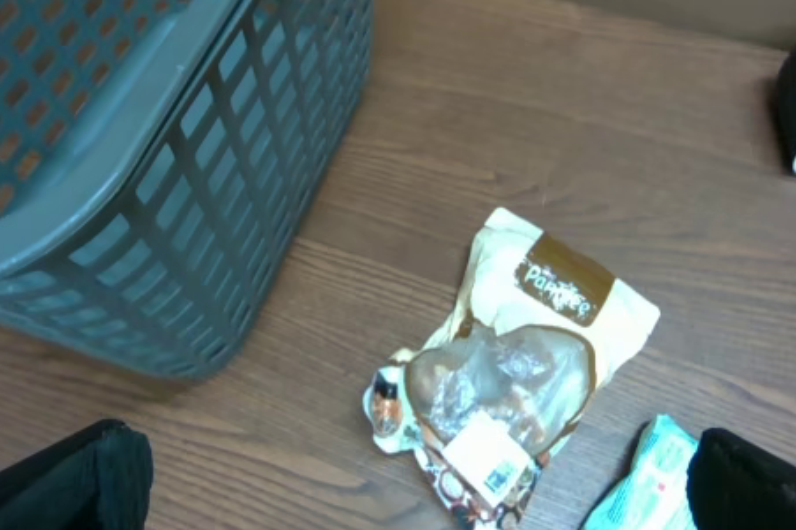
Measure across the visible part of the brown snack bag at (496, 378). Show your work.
Real size ≈ 12.2 cm
Endpoints: (434, 333), (571, 432)
Apparent size = √((571 − 434)² + (432 − 333)²) = 169 px
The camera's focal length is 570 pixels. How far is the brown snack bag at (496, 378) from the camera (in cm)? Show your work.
Distance = focal length × real size / apparent size = 570 × 12.2 / 169 = 41.1 cm
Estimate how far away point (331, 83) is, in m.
0.428
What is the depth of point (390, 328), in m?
0.454
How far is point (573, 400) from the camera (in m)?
0.408
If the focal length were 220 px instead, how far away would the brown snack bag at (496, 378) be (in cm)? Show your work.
Distance = focal length × real size / apparent size = 220 × 12.2 / 169 = 15.9 cm
